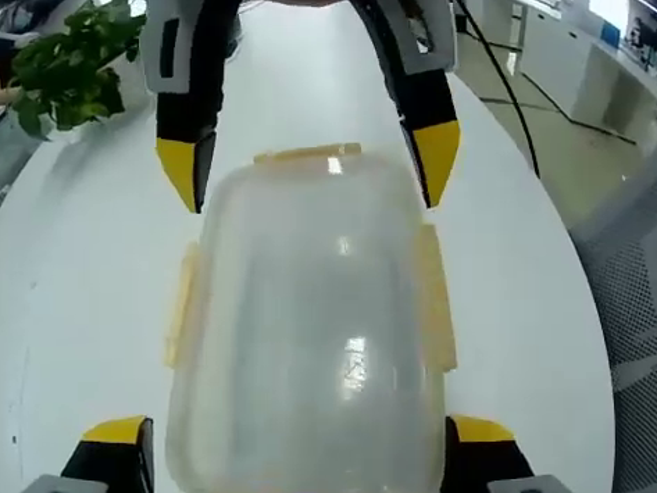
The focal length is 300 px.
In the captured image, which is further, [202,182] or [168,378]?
[168,378]

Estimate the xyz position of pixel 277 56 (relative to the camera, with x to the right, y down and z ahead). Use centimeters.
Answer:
(-8.5, -34.8, 44.6)

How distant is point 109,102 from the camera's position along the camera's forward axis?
354 mm

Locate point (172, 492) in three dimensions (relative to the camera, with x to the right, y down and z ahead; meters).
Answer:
(-0.101, 0.158, 0.121)

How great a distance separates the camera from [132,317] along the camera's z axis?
7.76 inches

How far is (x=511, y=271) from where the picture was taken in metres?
0.181

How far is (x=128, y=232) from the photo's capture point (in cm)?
25.2

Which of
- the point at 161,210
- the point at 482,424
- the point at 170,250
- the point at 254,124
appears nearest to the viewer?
the point at 482,424

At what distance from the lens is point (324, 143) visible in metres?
0.275

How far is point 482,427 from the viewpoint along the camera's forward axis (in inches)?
3.19

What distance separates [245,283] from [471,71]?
251.6 centimetres

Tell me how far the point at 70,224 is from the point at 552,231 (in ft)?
1.805

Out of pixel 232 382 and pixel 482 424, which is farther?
pixel 232 382

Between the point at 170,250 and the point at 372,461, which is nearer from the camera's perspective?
the point at 372,461

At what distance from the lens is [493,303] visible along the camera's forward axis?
0.561ft

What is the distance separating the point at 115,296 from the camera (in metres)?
0.211

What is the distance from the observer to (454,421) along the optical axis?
3.47 inches

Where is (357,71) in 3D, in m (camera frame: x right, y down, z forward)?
(0.044, -0.251, 0.365)

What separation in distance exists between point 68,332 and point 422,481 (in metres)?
0.327

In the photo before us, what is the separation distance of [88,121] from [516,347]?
2.675 ft

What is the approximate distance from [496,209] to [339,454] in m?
0.213

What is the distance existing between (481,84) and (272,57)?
6.528 ft

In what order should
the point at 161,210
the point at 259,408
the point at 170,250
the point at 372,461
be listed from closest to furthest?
the point at 372,461 < the point at 259,408 < the point at 170,250 < the point at 161,210
